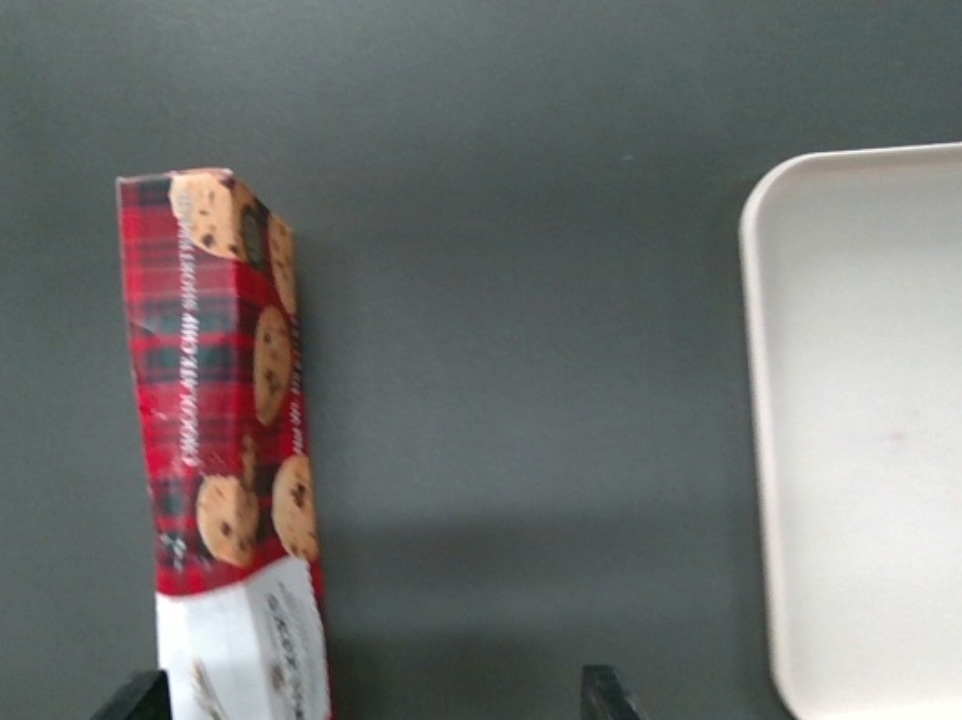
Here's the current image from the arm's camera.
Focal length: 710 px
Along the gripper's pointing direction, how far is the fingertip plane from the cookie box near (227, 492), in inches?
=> About 2.9 in.
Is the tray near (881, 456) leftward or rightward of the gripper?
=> Right.
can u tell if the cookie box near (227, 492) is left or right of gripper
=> Left.
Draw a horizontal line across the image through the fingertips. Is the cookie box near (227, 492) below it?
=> No.
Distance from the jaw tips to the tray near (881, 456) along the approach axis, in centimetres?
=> About 15.5 cm.
